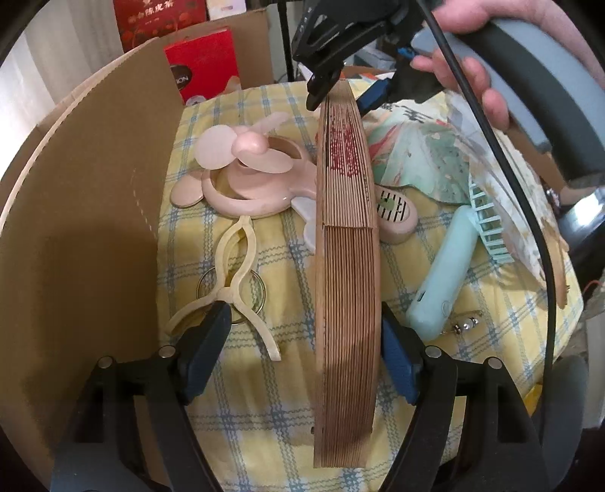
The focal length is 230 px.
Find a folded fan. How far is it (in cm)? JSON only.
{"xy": [346, 234], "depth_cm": 10.2}
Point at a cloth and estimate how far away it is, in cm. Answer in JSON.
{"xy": [265, 397], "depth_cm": 10.3}
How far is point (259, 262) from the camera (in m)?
0.14
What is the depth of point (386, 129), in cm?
20.0
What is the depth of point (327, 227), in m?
0.10
